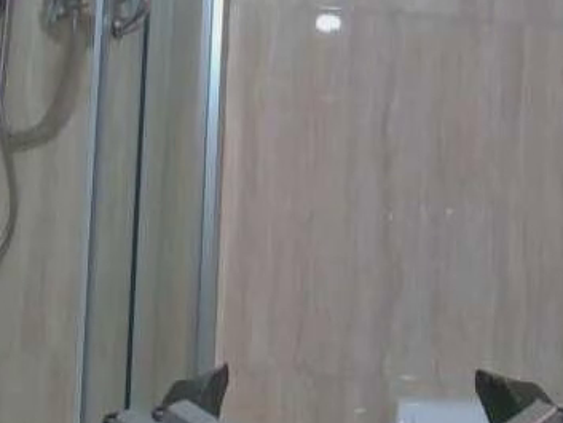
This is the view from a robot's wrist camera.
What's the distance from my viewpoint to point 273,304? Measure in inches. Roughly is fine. The depth is 44 inches.
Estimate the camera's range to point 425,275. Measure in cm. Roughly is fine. About 111 centimetres from the camera.
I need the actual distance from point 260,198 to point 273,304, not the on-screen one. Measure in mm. My estimate is 174 millimetres.
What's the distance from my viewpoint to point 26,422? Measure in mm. Looks like 1122 millimetres.
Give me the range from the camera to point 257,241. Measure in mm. About 1138 millimetres from the camera.
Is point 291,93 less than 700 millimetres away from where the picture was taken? No
